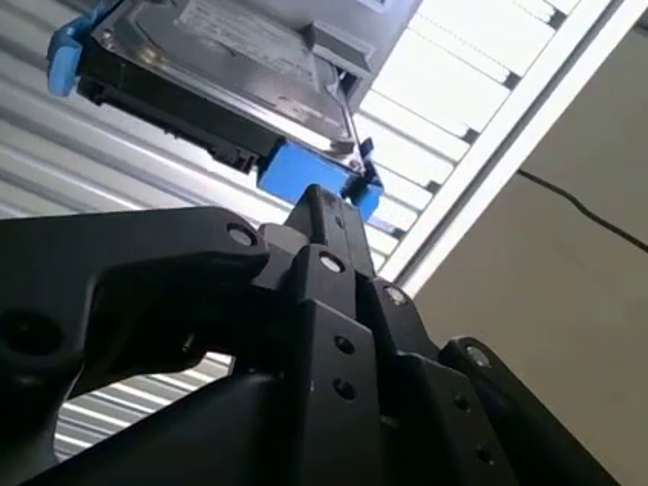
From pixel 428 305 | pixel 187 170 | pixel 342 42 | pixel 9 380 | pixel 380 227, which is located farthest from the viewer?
pixel 428 305

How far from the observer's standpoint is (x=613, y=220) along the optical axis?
4.519 feet

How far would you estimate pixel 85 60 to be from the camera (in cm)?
18.3

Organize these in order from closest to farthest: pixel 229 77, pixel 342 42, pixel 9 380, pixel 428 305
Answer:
pixel 9 380
pixel 229 77
pixel 342 42
pixel 428 305

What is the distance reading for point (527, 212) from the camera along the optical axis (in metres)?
1.347

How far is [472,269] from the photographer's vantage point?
142.6 centimetres

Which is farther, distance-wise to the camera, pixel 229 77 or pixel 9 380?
pixel 229 77

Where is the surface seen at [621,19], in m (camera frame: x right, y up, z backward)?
(0.165, 0.125, -0.340)

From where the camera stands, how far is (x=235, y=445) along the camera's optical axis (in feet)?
0.245

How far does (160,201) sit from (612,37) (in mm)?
285

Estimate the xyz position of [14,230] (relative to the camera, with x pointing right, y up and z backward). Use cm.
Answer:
(-4.3, 0.2, -8.2)

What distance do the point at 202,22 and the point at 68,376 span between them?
0.202m

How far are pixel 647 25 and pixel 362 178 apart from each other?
547 millimetres

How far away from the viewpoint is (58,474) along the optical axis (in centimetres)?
6.1

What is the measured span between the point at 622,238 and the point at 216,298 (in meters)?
1.472

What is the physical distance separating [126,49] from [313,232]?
0.095m

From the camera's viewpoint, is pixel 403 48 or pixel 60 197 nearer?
pixel 403 48

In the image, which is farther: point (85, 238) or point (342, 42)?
point (342, 42)

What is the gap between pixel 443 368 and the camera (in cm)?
10.0

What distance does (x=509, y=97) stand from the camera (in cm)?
36.3

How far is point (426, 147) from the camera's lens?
0.377 meters

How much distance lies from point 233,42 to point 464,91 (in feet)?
0.548

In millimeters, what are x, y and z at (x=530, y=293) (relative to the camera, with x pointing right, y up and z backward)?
(500, -122, -1481)
